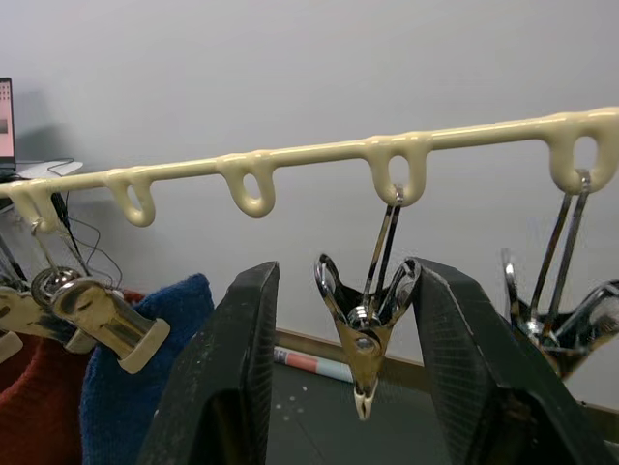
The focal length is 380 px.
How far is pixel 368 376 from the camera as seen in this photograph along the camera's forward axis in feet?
0.387

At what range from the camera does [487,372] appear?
62 mm

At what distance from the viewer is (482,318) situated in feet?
0.233

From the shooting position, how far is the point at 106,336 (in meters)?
0.134

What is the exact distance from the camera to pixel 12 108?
0.921 metres

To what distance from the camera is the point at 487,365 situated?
6.3 centimetres

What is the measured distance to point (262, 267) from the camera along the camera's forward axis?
0.095 metres

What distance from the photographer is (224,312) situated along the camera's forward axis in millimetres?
75

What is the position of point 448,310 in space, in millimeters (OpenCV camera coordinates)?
(29, 17, 78)

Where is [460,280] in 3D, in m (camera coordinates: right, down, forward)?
(0.033, 0.011, 0.083)

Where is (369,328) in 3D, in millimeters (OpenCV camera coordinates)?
(17, 29, 109)

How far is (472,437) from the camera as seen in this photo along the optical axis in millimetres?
65
